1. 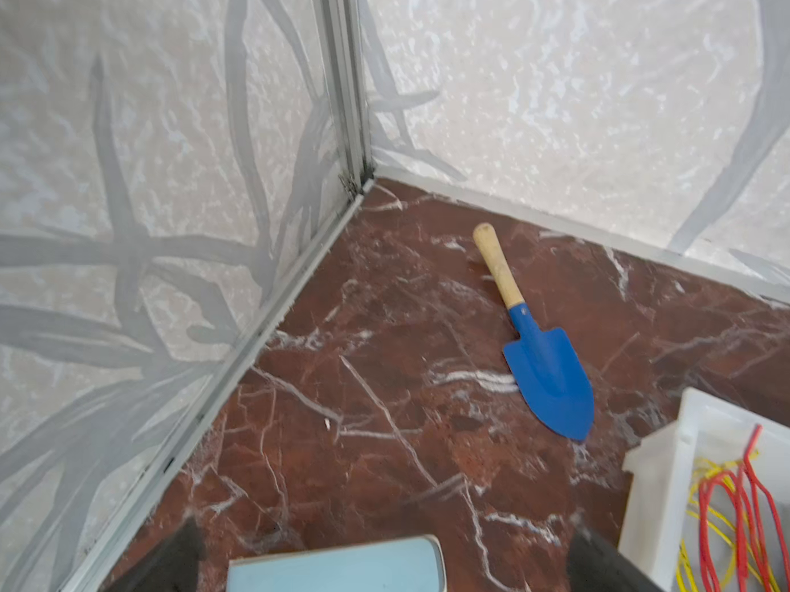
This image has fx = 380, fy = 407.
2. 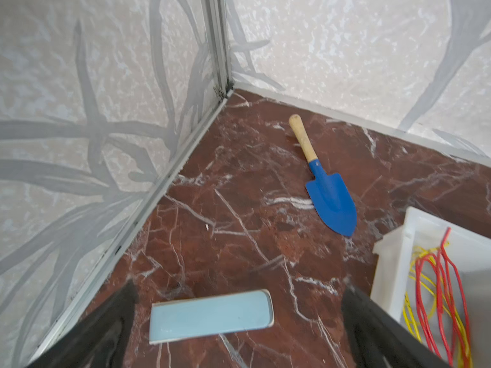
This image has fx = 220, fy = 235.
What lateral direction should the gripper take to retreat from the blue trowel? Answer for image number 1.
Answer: Left
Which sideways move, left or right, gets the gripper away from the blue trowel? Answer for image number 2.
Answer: Left
